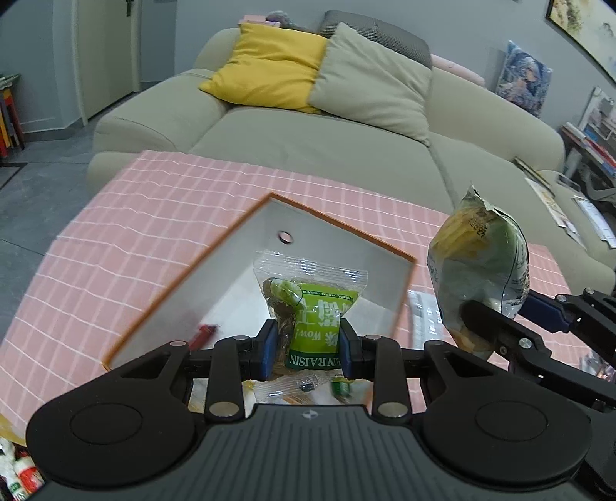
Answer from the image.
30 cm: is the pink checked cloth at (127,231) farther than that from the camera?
yep

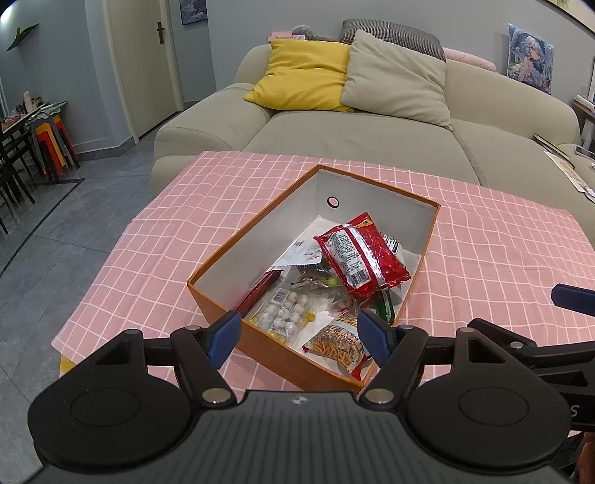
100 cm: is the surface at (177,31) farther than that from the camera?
yep

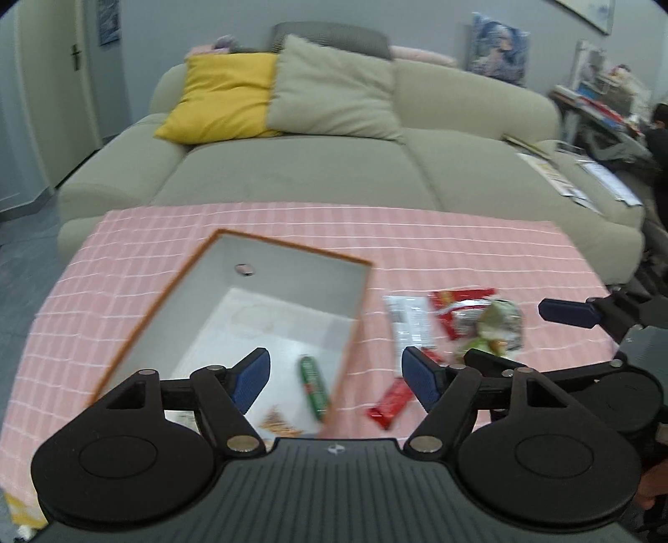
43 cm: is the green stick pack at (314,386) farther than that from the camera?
nope

